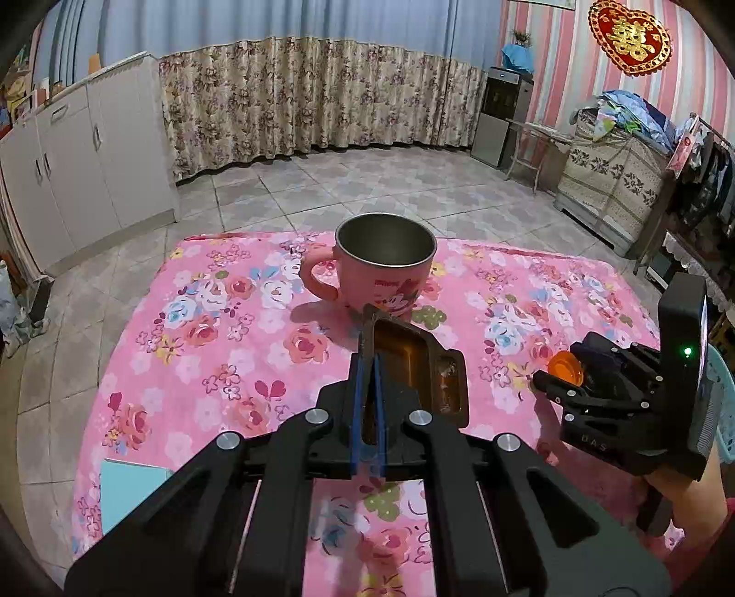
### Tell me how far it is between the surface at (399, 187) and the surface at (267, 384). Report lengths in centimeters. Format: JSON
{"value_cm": 165.9}

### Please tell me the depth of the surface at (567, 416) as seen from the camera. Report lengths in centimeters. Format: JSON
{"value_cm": 14.1}

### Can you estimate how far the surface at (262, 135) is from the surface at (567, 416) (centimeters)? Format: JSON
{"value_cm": 219.3}

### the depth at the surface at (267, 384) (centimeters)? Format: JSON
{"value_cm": 19.3}

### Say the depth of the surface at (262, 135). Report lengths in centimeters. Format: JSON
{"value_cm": 173.4}

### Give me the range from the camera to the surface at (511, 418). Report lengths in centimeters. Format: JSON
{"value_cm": 18.3}

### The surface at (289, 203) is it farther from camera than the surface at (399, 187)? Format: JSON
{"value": false}

